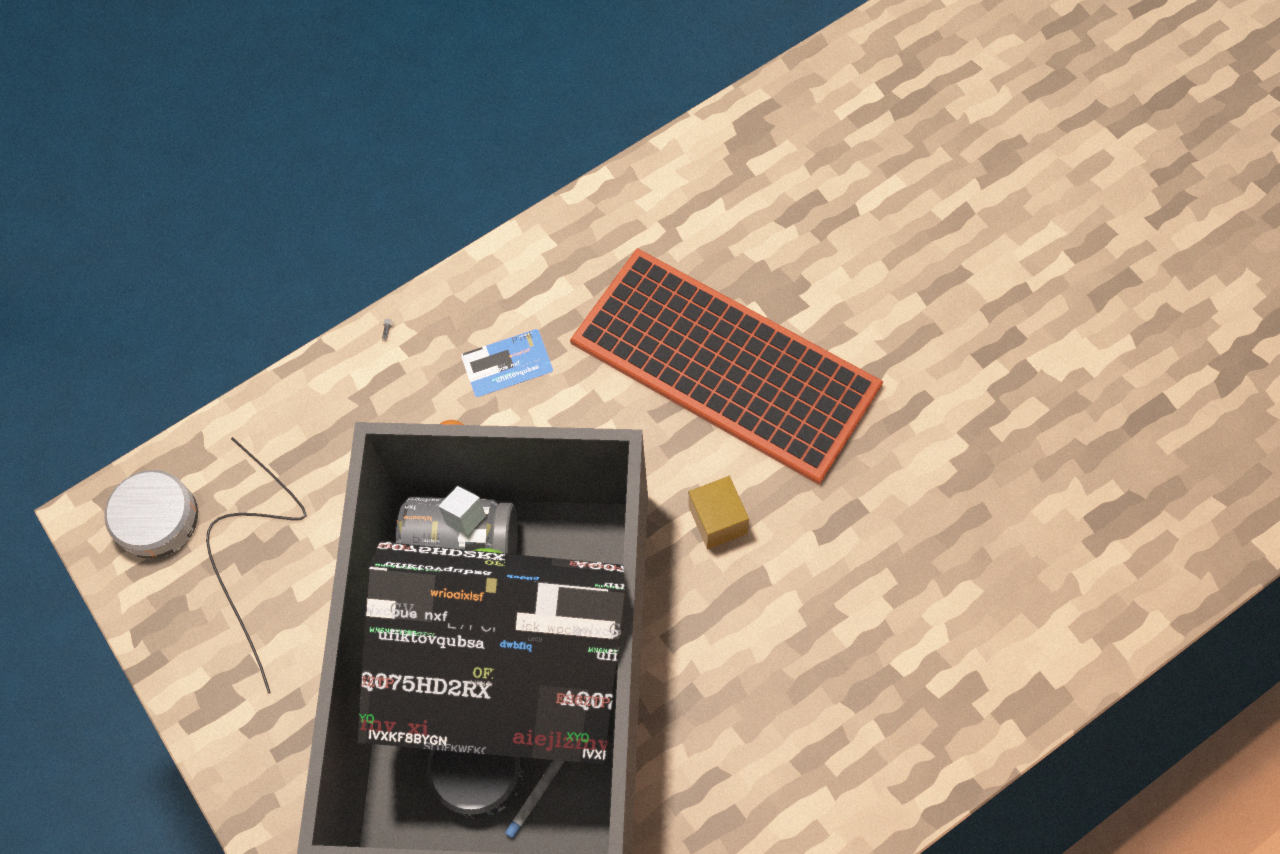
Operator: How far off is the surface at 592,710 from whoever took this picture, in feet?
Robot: It's 3.9 feet away.
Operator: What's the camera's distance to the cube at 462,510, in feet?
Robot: Somewhere near 4.2 feet.
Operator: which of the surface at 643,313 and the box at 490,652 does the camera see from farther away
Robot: The surface at 643,313 is further.
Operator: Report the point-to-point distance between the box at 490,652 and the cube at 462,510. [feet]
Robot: Around 0.6 feet, point to point.
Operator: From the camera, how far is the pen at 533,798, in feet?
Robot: Roughly 4.2 feet from the viewpoint.
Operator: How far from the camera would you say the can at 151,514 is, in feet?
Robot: It's about 4.5 feet away.
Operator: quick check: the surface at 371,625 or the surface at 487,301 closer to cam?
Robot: The surface at 371,625, by the look of it.
